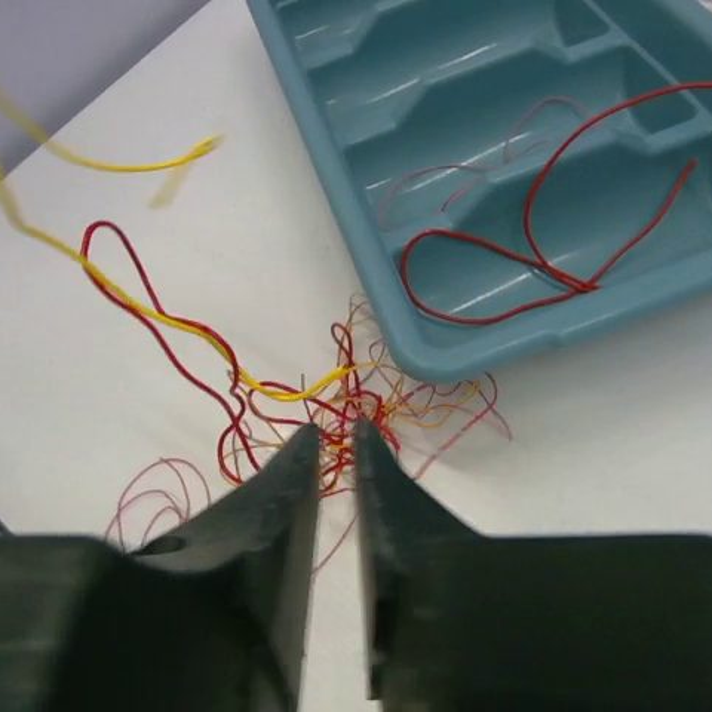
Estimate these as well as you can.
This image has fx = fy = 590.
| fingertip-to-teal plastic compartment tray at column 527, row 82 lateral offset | right 145 mm |
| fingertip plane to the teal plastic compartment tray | 395 mm |
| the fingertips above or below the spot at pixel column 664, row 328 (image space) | below |
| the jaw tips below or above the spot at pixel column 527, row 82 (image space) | below |
